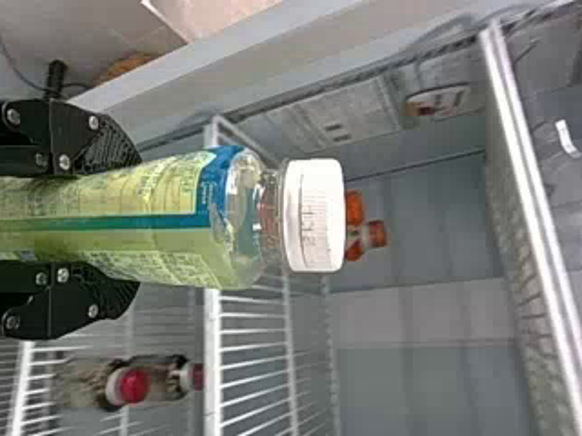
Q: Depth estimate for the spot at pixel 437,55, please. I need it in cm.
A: Approx. 39.8 centimeters
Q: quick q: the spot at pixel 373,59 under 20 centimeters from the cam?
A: No
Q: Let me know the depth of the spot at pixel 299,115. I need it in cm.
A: Approx. 49.0 centimeters
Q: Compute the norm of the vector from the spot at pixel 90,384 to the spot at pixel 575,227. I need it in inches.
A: Approx. 26.2 inches
